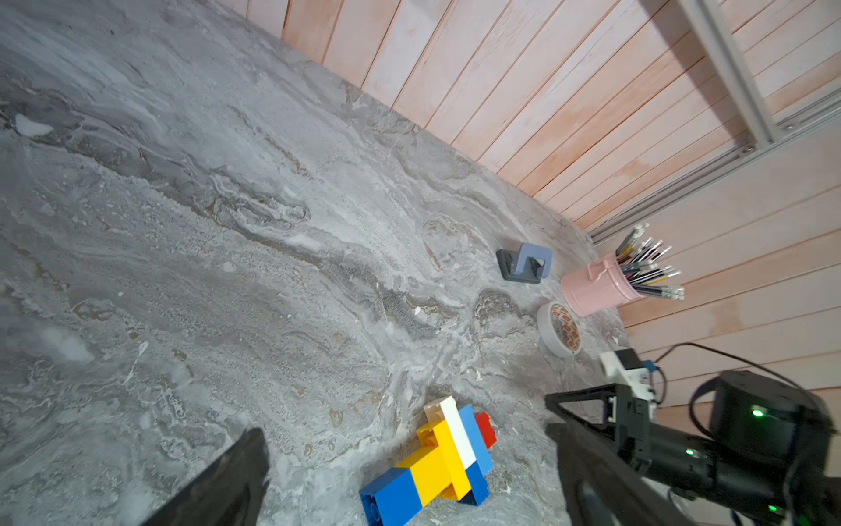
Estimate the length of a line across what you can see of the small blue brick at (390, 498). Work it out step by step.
Physical size ≈ 4.8 cm
Opposite edges: (364, 508), (416, 490)
Size in pixels = √((416 − 364)² + (508 − 490)²) = 55 px
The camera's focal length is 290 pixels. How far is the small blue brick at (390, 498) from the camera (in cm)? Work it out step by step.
Depth = focal length × physical size / size in pixels = 290 × 4.8 / 55 = 25.3 cm
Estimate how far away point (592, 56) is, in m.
0.505
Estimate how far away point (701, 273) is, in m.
0.669
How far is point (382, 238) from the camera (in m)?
0.400
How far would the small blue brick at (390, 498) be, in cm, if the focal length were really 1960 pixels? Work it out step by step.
Depth = focal length × physical size / size in pixels = 1960 × 4.8 / 55 = 171.1 cm
